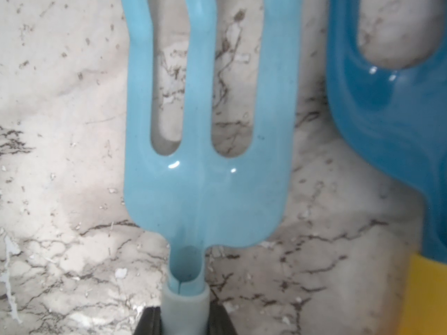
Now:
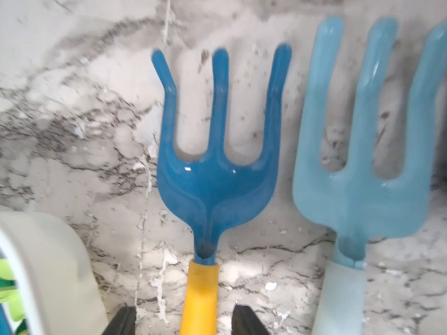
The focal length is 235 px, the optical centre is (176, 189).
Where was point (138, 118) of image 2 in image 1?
out of view
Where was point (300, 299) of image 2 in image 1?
[155, 287]
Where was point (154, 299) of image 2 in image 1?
[4, 297]
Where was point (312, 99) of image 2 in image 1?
[137, 11]
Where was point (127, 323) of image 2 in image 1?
on the gripper
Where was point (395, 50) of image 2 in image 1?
out of view
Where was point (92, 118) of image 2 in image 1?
out of view
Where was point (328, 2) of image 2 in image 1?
out of view
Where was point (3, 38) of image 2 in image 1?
out of view
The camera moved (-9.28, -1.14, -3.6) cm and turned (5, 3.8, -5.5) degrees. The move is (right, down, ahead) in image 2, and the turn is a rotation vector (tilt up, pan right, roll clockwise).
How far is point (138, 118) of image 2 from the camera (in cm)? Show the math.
Match in image 1: out of view, so can't triangulate
Depth by eye ~ 15.4 cm
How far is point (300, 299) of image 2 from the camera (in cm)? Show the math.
Match in image 1: (155, 287)
Lens distortion: small, but non-square pixels can throw off triangulation
Depth by eye ~ 13.6 cm
